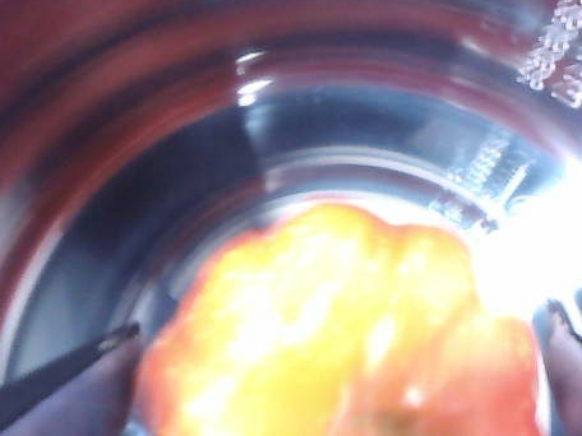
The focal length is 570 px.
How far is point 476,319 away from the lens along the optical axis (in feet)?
0.360

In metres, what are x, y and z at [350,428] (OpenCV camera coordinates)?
(0.010, 0.037, 0.100)

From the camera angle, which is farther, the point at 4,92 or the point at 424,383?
the point at 4,92

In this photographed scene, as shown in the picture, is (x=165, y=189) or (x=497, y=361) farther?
(x=165, y=189)

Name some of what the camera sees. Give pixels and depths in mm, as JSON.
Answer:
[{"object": "pumpkin", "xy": [343, 369], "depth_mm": 105}]

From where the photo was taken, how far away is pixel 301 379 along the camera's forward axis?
0.106 m

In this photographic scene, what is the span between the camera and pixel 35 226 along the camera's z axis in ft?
0.495

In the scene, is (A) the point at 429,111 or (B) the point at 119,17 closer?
(B) the point at 119,17

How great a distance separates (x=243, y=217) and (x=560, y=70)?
0.337ft

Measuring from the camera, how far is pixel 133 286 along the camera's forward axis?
0.177 m

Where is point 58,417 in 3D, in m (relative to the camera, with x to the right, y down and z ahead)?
(-0.037, 0.032, 0.097)

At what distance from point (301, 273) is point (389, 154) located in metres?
0.076

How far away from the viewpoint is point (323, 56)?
16.0 centimetres

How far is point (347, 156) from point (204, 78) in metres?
0.051

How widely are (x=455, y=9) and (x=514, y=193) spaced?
5.9 cm

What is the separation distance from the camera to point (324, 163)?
0.184 m

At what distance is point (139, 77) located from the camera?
0.490ft

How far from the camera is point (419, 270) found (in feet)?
0.372
